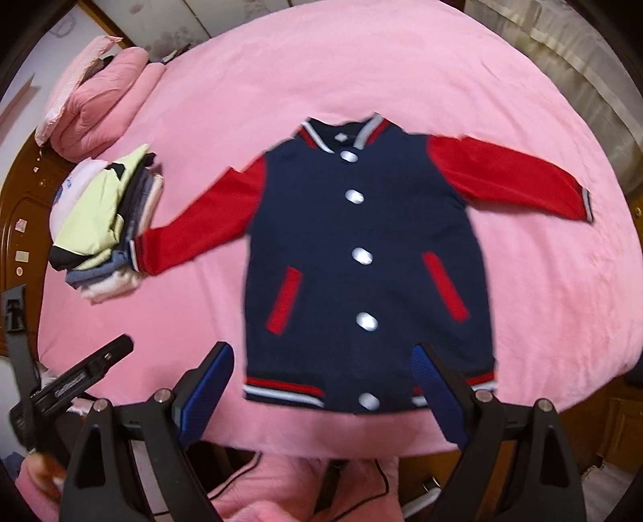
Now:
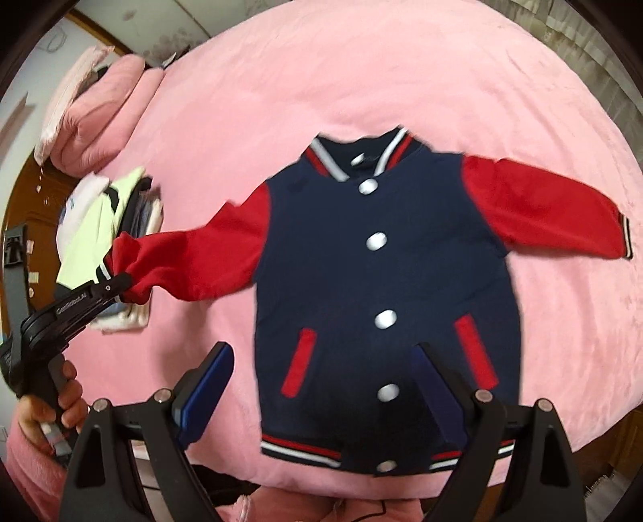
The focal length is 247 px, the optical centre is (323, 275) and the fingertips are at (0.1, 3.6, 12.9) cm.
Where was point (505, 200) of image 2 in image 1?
[465, 166]
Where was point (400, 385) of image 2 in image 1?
[378, 319]
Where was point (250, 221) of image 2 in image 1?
[248, 183]
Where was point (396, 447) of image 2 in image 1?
[377, 380]
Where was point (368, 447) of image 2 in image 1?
[350, 382]
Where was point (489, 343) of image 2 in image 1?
[456, 279]
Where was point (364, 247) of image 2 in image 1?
[345, 202]
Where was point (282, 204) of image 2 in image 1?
[277, 170]
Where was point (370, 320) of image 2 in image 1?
[350, 259]
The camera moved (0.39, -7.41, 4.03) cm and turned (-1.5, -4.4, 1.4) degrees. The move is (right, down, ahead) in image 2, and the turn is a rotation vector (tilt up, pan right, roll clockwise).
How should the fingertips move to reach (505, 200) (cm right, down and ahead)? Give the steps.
In image 1: (465, 166)
Lens distortion: too large to triangulate
Estimated depth ≈ 20.9 cm
Right of the camera ≈ 20.3 cm
Down from the camera ≈ -8.4 cm
From the fingertips = (right, down, depth) - fingertips = (20.3, -8.4, 20.9) - (0.1, 3.6, 12.9) = (20.2, -12.0, 8.0) cm
Would closing now pinch that exact spot? no
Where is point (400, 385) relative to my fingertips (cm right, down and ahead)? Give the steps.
In image 1: (378, 319)
Lens distortion: too large to triangulate
Estimated depth ≈ 21.9 cm
Right of the camera ≈ 7.6 cm
Down from the camera ≈ 10.8 cm
From the fingertips = (right, down, depth) - fingertips = (7.6, 10.8, 21.9) - (0.1, 3.6, 12.9) = (7.5, 7.2, 9.0) cm
Would closing now pinch that exact spot? no
